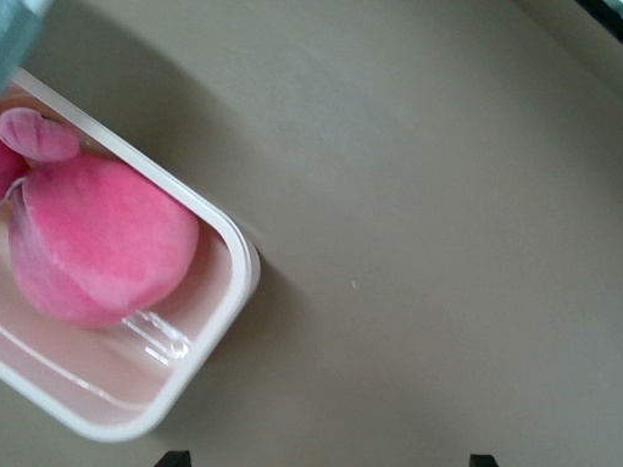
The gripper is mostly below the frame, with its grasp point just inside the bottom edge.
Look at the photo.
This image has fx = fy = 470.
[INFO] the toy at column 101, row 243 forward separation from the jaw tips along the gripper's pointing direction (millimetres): 279
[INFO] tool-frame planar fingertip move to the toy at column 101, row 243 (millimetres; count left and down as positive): (229, -75)
